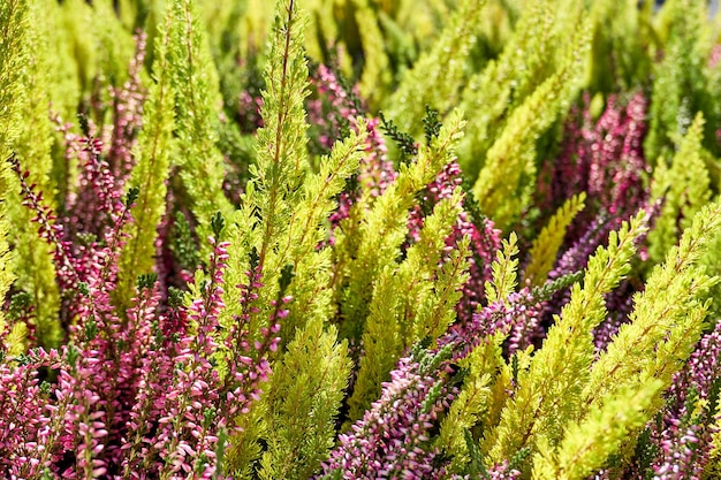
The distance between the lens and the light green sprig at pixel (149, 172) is 42.2 cm.
